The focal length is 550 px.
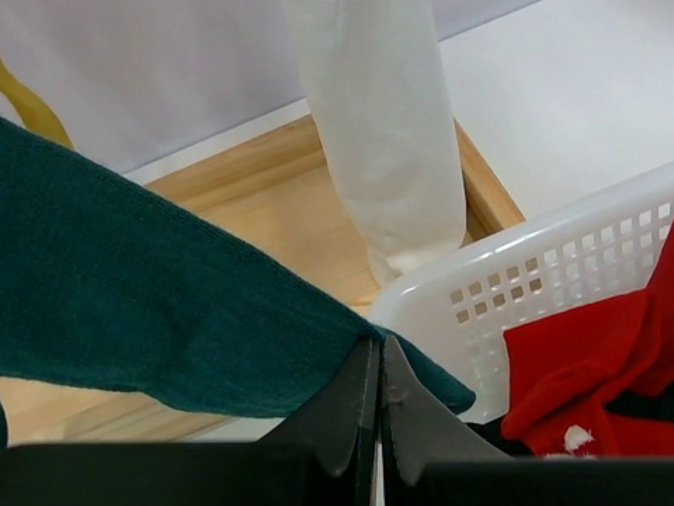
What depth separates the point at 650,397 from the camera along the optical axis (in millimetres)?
249

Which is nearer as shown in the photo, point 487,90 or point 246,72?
point 487,90

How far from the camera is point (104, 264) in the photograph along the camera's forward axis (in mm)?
137

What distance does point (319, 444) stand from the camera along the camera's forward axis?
7.8 cm

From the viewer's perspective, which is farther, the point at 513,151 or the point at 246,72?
the point at 246,72

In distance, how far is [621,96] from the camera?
46.1cm

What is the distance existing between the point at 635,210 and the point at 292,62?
17.81 inches

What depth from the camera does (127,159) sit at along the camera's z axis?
65.9 cm

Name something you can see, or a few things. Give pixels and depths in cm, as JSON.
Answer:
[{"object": "white cloth", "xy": [374, 110], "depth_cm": 25.6}, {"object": "white basket", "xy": [577, 257], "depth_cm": 27.4}, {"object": "dark teal sock", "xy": [128, 293], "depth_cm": 14.1}, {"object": "red sock", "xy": [648, 335], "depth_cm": 23.5}]

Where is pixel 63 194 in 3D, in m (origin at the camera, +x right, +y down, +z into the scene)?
(-0.062, -0.013, 0.129)

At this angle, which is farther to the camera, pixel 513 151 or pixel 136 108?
pixel 136 108

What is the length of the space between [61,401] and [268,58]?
1.313 ft

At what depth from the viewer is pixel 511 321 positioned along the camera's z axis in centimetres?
28.9

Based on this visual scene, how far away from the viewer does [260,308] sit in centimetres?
14.7

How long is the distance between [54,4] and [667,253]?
22.05 inches

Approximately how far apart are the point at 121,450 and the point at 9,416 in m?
0.491

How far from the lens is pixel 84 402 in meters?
0.427

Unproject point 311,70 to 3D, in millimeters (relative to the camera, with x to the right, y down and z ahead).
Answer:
(-11, -77, 238)
